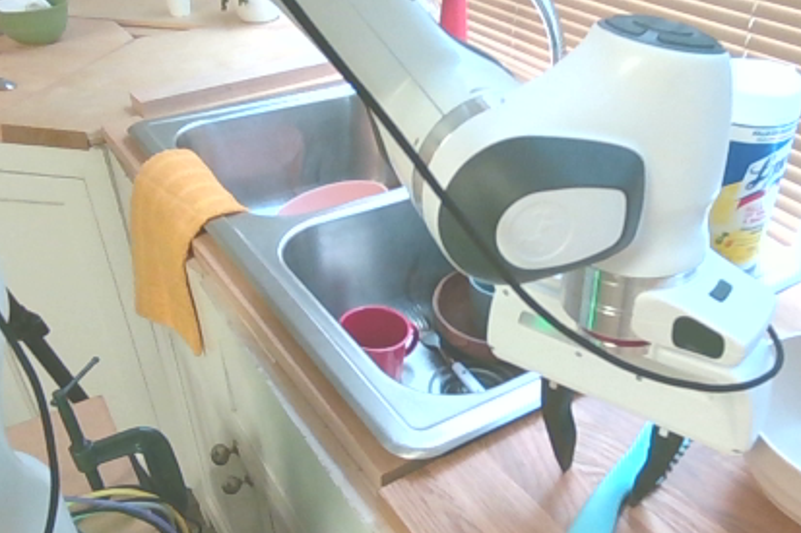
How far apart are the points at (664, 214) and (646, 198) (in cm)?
1.6
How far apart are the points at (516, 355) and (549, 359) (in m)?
0.029
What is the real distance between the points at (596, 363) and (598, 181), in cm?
17.7
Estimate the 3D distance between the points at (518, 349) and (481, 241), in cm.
19.2
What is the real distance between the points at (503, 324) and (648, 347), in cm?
11.4
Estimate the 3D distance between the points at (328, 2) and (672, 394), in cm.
31.2
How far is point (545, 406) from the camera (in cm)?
58.2
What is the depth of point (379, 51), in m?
0.437
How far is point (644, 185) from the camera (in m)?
0.393
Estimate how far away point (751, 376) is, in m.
0.447
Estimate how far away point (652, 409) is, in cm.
50.7
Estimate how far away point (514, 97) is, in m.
0.394
